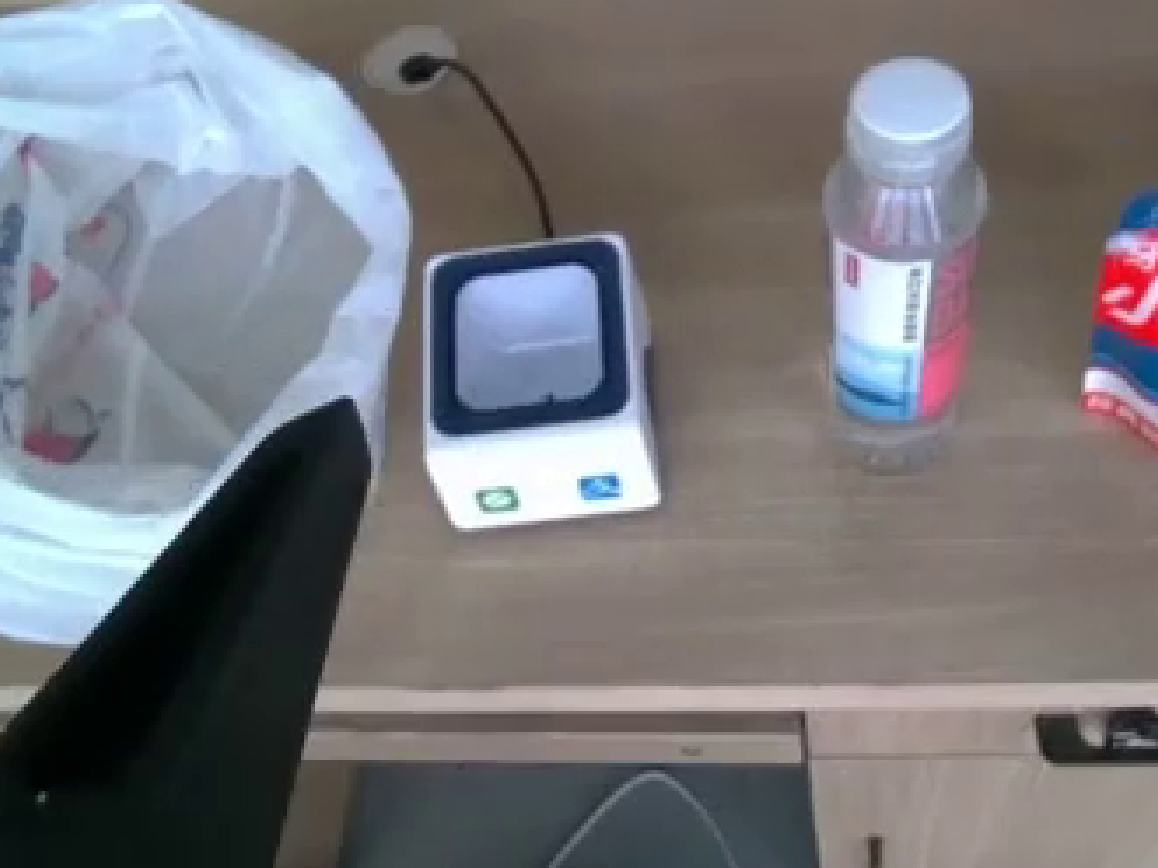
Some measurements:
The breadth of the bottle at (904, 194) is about 4.8 centimeters.
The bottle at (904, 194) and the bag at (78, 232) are 47.1 centimeters apart.
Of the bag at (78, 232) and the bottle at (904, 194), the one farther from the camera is the bag.
